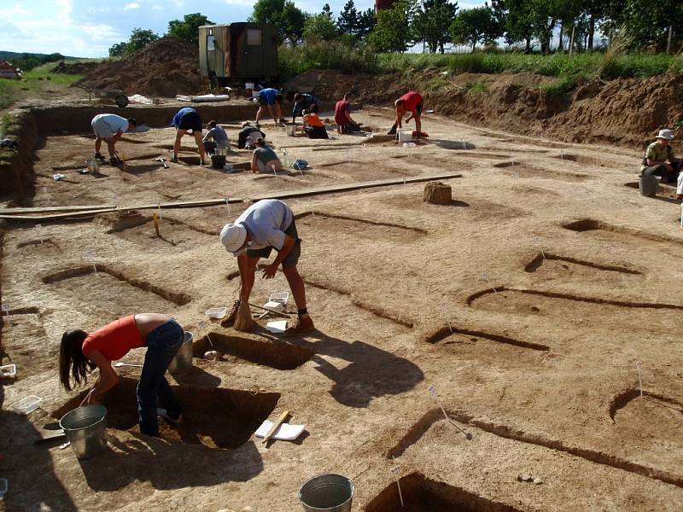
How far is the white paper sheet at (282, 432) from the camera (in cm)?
406.6
